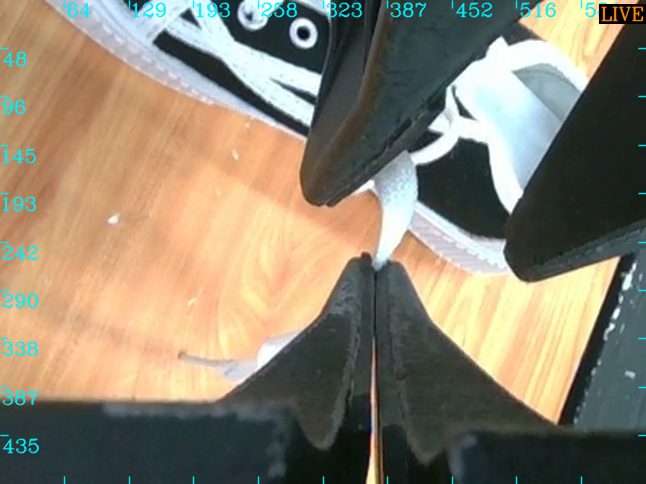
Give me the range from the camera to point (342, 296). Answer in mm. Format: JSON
{"value_mm": 121}
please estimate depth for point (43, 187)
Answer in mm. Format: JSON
{"value_mm": 229}
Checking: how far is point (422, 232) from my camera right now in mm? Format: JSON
{"value_mm": 271}
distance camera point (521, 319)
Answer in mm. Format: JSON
{"value_mm": 331}
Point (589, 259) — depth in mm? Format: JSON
{"value_mm": 128}
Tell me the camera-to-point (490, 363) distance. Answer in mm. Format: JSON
{"value_mm": 325}
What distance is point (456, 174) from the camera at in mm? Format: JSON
{"value_mm": 219}
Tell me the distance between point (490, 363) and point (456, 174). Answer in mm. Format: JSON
{"value_mm": 136}
